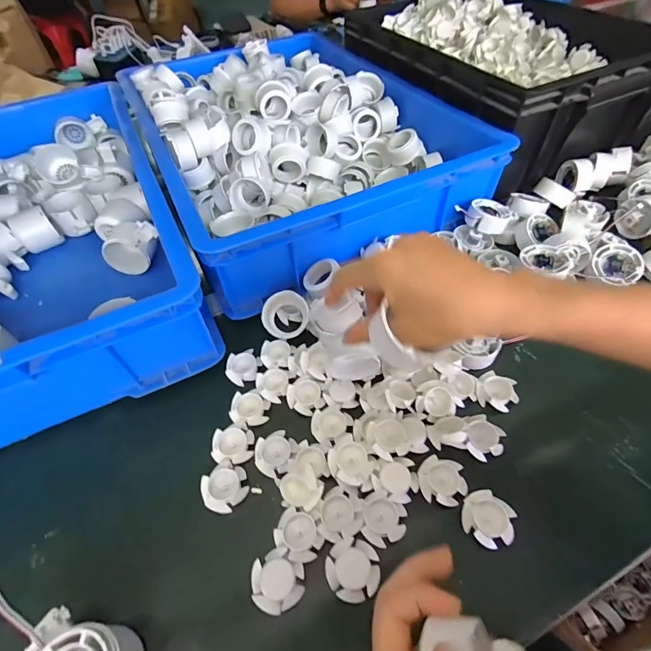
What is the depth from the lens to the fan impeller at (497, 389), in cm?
38.1
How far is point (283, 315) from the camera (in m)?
0.425
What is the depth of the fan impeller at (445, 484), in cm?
32.8
